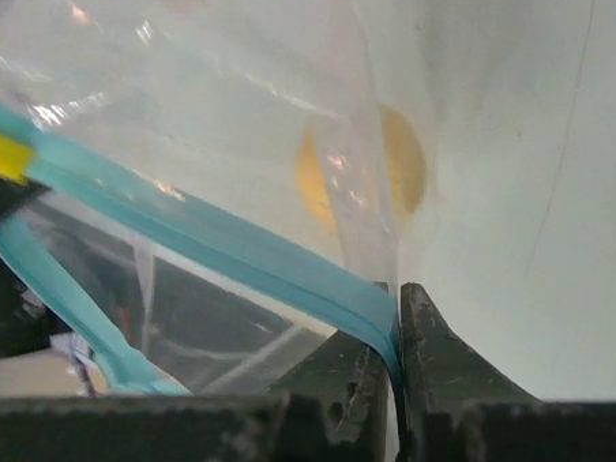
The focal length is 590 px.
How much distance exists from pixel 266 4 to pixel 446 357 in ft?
1.473

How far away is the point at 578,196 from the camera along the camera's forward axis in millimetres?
341

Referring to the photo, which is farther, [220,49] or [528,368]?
[220,49]

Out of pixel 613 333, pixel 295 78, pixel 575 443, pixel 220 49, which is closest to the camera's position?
pixel 575 443

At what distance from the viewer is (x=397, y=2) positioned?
1.364 feet

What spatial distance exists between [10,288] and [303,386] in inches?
20.16

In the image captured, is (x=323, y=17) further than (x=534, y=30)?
Yes

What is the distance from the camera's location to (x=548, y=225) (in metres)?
0.354

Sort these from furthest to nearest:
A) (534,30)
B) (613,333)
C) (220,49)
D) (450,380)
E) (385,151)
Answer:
(220,49)
(385,151)
(534,30)
(613,333)
(450,380)

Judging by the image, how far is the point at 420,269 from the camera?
0.413 meters

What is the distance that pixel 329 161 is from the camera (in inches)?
18.03

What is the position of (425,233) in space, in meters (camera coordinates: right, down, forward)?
(0.084, 0.002, 0.409)

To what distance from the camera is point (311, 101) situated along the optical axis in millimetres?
467

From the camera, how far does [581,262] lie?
342mm

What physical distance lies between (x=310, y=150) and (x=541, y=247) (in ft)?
0.653

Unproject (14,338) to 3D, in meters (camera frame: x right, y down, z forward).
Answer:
(-0.240, 0.089, 0.527)

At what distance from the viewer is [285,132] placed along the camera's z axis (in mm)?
484

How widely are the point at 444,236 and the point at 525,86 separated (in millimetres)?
114

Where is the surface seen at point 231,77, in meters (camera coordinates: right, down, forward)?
(-0.063, -0.131, 0.513)

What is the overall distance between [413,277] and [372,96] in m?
0.137

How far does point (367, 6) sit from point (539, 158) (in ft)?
0.578

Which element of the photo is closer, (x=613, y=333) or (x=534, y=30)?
(x=613, y=333)

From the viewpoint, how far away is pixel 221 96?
1.702 feet
